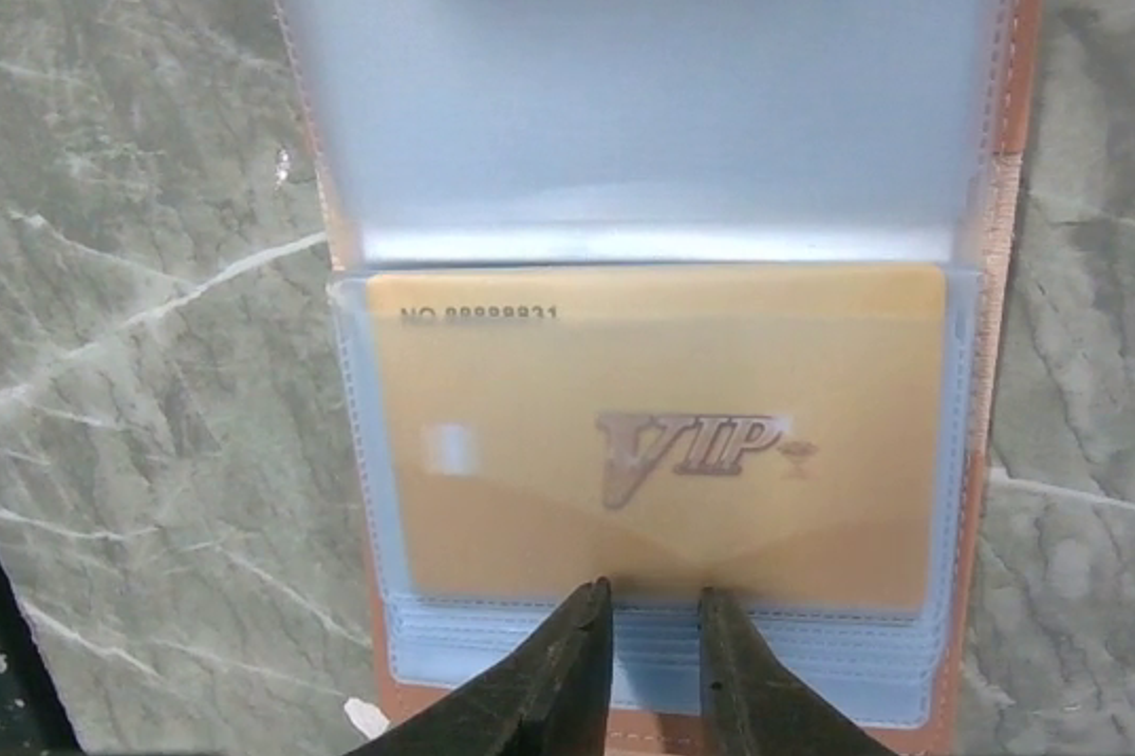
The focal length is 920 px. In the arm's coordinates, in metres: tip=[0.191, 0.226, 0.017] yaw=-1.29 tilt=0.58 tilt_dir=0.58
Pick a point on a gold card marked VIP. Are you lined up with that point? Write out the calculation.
Gold card marked VIP: pixel (662, 448)
Going straight down, the gripper lands at: (658, 595)
Gap right in the picture: about 0.001 m
Gap up in the picture: about 0.027 m
Picture right, in the arm's axes = (cos(yaw), sin(yaw)) = (cos(-1.29), sin(-1.29)) = (0.277, -0.961)
Picture up, in the arm's axes = (-sin(yaw), cos(yaw)) = (0.961, 0.277)
Move = gap right * picture right + gap up * picture up = 0.001 * (0.277, -0.961) + 0.027 * (0.961, 0.277) = (0.026, 0.007) m
Goal = tip + move = (0.191, 0.226) + (0.026, 0.007) = (0.217, 0.233) m
Length of the move = sqrt(0.026^2 + 0.007^2) = 0.027 m
Lined up (within 0.02 m)? 0.027 >= 0.02, so no
